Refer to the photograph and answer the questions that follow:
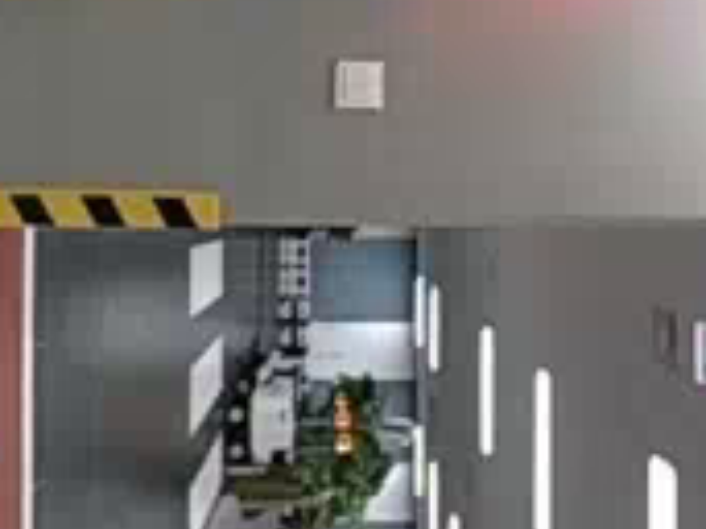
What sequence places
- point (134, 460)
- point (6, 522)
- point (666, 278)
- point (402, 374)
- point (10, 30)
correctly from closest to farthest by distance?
point (10, 30)
point (6, 522)
point (666, 278)
point (134, 460)
point (402, 374)

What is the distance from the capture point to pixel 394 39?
7.502 ft

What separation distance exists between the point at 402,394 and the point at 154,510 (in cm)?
866.9

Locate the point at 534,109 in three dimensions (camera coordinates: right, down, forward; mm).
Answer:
(465, -401, 2296)

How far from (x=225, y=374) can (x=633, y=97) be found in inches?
296.40

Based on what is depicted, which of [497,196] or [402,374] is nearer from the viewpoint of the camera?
[497,196]

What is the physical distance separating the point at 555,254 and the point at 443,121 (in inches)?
173.16

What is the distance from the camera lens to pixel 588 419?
18.908 ft

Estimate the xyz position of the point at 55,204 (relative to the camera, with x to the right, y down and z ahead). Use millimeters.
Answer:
(-775, -157, 2292)

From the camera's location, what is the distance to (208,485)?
7993 millimetres

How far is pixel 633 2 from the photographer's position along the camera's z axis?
7.517 ft

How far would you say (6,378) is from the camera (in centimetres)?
311.8

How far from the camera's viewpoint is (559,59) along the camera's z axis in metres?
2.293

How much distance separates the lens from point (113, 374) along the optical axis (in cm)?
458.2

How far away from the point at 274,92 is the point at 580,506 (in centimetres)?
447.2

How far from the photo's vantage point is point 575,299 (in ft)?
19.776

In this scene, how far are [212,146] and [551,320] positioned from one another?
4.835m

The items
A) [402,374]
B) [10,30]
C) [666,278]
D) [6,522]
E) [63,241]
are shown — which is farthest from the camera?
[402,374]

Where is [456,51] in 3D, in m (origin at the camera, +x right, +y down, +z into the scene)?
(0.265, -0.552, 2.289)

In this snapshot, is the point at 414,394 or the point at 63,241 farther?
the point at 414,394

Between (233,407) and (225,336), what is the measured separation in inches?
34.76

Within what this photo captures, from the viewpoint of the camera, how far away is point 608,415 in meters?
5.308
